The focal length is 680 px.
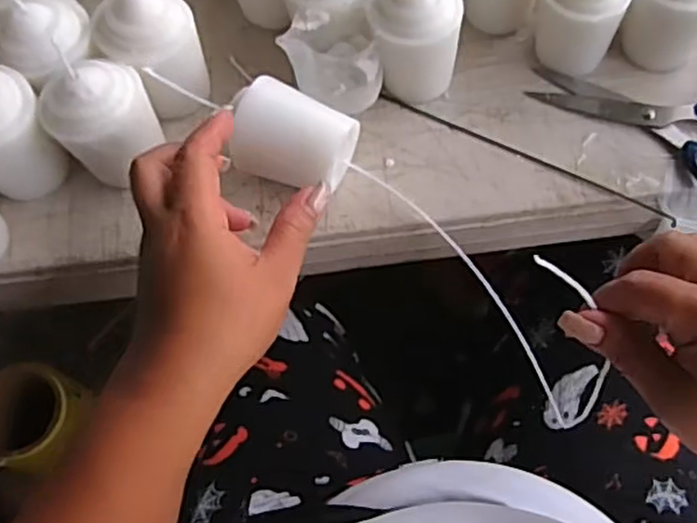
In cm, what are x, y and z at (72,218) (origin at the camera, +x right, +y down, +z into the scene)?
(-16.8, -2.5, 44.6)

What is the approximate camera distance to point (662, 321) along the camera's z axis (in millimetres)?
271

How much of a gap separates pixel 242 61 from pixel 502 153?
0.19 meters

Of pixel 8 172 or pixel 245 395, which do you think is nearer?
pixel 8 172

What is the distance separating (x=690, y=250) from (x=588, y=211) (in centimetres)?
14.3

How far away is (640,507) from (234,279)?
0.31 metres

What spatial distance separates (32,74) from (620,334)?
1.163 feet

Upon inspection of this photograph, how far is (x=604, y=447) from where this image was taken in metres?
0.45

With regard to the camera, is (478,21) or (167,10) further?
(478,21)

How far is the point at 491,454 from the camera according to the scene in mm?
488

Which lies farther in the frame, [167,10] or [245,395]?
[245,395]

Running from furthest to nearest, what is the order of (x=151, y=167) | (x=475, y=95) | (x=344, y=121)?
(x=475, y=95)
(x=344, y=121)
(x=151, y=167)

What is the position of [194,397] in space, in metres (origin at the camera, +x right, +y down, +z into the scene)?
(-0.068, 0.062, 0.314)

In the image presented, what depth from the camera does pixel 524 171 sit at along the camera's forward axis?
0.43 meters

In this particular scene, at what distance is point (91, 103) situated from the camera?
393 millimetres

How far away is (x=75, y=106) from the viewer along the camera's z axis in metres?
0.40

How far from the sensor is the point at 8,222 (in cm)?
44.5

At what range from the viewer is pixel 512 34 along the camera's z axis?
47.8 centimetres

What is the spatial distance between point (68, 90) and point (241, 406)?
0.824 feet

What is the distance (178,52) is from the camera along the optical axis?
43.0cm

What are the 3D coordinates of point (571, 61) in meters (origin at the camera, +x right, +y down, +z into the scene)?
(0.151, -0.135, 0.454)

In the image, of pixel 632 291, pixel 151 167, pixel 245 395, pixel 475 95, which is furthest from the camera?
pixel 245 395

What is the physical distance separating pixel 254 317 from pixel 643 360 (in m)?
0.18
